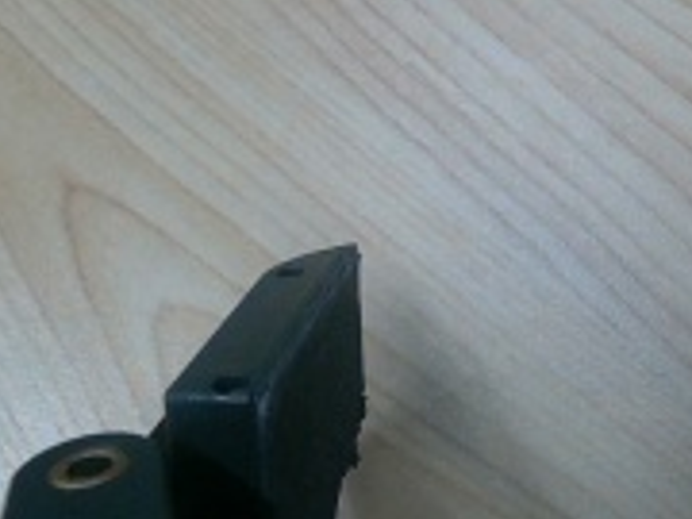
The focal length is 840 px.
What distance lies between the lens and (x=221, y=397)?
6.9 centimetres

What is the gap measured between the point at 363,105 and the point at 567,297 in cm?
5.0

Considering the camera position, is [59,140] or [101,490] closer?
[101,490]

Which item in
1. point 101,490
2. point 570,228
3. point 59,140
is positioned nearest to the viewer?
point 101,490

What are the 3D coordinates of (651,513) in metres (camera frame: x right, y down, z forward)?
(0.038, 0.032, 0.098)

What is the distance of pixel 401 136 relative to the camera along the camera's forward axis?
139mm

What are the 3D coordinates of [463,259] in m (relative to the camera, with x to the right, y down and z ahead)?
(0.018, 0.000, 0.124)

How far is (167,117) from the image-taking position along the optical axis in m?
0.15

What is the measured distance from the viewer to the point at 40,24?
17.2cm

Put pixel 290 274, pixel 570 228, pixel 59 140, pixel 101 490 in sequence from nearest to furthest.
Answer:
1. pixel 101 490
2. pixel 290 274
3. pixel 570 228
4. pixel 59 140

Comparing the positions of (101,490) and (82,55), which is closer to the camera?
(101,490)

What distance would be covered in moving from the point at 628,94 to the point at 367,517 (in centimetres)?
7.9

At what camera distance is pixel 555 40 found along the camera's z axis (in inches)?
5.62

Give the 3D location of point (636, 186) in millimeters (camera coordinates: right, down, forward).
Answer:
(45, -11, 123)

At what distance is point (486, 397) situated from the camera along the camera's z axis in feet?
0.37

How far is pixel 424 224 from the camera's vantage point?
12.9cm

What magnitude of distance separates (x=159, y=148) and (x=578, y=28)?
0.245 ft

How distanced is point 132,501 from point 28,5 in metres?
0.14

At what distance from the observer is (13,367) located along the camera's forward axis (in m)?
0.13

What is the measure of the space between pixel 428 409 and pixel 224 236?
44 mm

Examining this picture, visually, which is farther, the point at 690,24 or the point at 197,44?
the point at 197,44

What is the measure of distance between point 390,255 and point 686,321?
0.04 meters

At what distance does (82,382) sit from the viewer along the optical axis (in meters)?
0.13
